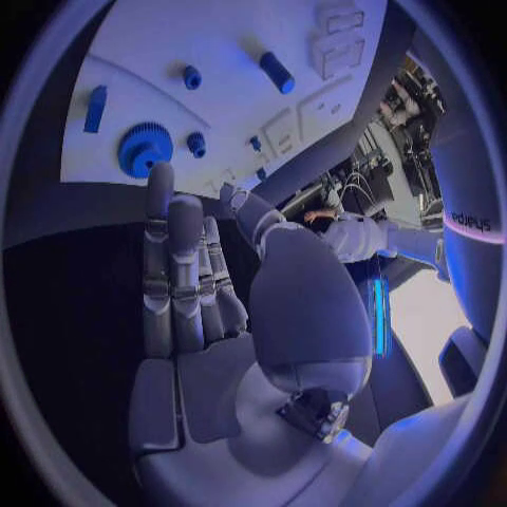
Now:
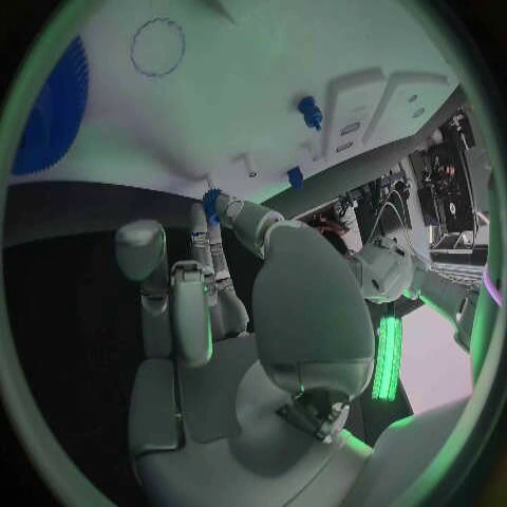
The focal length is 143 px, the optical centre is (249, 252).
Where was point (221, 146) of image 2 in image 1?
[216, 167]
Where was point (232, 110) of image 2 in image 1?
[220, 153]
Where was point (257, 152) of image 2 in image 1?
[234, 166]
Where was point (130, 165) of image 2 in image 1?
[176, 180]
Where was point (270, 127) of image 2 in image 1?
[238, 154]
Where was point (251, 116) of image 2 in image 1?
[228, 153]
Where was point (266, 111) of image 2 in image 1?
[235, 149]
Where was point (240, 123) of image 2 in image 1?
[224, 156]
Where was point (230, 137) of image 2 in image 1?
[220, 163]
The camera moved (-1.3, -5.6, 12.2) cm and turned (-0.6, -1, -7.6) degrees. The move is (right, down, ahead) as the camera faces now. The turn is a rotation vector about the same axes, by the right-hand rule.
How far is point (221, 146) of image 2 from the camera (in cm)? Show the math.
Match in image 1: (216, 167)
Lens distortion: too large to triangulate
Depth by eye ≈ 10.1 cm
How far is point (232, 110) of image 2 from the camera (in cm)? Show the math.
Match in image 1: (220, 153)
Lens distortion: too large to triangulate
Depth by eye ≈ 7.3 cm
